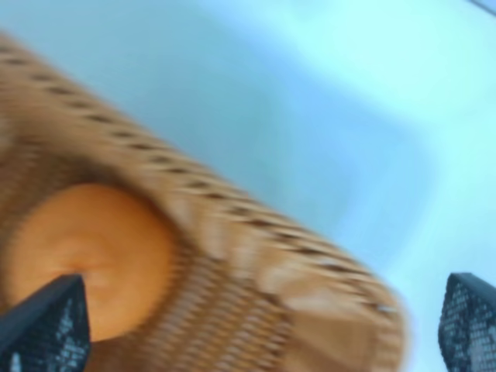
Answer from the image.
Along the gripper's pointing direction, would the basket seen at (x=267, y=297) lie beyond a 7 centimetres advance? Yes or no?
yes
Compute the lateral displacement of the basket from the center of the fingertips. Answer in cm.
I'd say 0.9 centimetres to the right.
